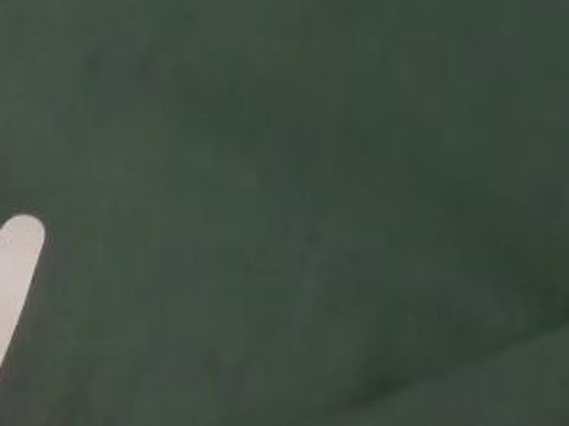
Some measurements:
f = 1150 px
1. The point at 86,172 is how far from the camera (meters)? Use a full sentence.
Judging by eye, the point at 86,172 is 0.266 metres from the camera.
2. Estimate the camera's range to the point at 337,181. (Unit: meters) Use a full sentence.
From the lens, the point at 337,181 is about 0.241 metres away.
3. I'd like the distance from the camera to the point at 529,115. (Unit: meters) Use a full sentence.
In camera coordinates, the point at 529,115 has a depth of 0.230 metres.
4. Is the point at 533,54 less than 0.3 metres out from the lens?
Yes.
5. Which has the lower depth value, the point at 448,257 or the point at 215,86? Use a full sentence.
Depth-wise, of the point at 448,257 and the point at 215,86, the nearer is the point at 448,257.
